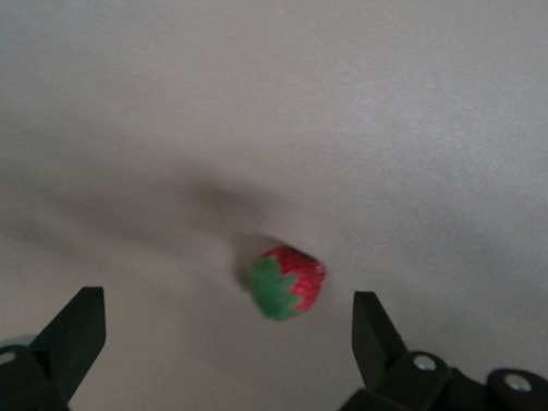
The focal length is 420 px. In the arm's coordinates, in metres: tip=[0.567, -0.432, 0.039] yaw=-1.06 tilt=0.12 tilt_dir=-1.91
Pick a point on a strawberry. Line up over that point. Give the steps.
Strawberry: at (288, 278)
Where the gripper would land: (228, 271)
Error right in the picture ≈ 0.028 m
Error up in the picture ≈ 0.000 m
Picture right, in the arm's axes = (cos(yaw), sin(yaw)) = (cos(-1.06), sin(-1.06)) = (0.489, -0.872)
Picture up, in the arm's axes = (-sin(yaw), cos(yaw)) = (0.872, 0.489)
Move = error right · picture right + error up · picture up = 0.028 · (0.489, -0.872) + 0.000 · (0.872, 0.489) = (0.014, -0.024) m
New position = tip + move = (0.567, -0.432) + (0.014, -0.024) = (0.581, -0.456) m
Distance to move = √(0.014² + (-0.024)²) = 0.028 m
Already lined up (within 0.02 m)? 0.028 ≥ 0.02, so no
